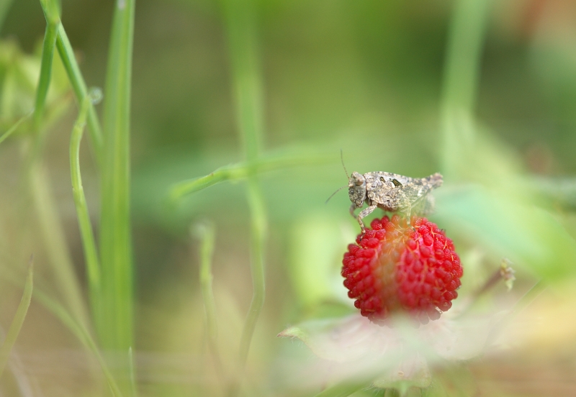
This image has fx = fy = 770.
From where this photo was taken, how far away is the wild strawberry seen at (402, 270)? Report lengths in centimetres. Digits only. 7.6
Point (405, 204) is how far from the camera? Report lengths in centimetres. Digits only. 8.8
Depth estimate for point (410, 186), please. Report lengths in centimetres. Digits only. 8.9
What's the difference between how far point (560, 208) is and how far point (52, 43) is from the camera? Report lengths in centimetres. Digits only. 2.2
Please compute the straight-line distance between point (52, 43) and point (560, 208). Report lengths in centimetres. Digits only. 6.7
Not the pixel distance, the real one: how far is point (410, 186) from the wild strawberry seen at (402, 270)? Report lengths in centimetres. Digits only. 1.6
